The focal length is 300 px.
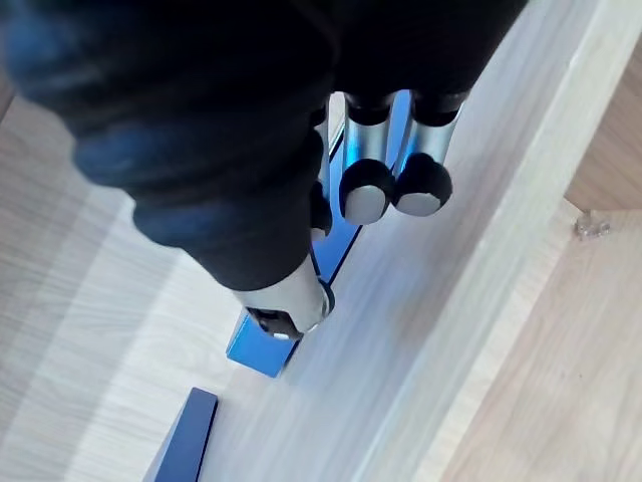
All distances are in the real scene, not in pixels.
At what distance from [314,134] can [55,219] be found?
0.394 meters

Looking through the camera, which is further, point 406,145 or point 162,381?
point 162,381

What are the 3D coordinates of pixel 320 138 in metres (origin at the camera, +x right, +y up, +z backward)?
(0.002, 0.029, -0.077)

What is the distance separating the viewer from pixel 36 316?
0.348 metres

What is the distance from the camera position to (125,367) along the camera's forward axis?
391 millimetres

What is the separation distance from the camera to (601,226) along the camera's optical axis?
1.324 feet

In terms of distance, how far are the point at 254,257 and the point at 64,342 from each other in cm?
41.8

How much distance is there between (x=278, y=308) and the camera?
92mm

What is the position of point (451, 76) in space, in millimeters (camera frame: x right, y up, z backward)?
(38, 47, -81)

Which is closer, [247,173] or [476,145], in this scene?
[247,173]

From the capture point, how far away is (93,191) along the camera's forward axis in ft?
1.141

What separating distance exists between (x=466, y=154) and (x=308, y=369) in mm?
167

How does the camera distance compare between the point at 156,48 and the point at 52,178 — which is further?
the point at 52,178

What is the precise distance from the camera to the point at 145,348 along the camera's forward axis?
1.294 ft

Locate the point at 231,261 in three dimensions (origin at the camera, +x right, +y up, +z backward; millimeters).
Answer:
(-19, -2, -73)

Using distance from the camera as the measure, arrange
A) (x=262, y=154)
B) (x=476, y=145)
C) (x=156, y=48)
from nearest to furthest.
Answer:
(x=156, y=48)
(x=262, y=154)
(x=476, y=145)

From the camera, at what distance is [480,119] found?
0.557 ft

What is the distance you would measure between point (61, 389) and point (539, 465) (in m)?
0.596

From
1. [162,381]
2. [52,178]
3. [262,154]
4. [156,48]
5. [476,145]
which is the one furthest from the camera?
[162,381]

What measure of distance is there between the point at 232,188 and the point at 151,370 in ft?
1.385

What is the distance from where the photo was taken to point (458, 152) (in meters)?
0.175

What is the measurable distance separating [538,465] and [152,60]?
52.5 cm

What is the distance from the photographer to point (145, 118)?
0.157 ft
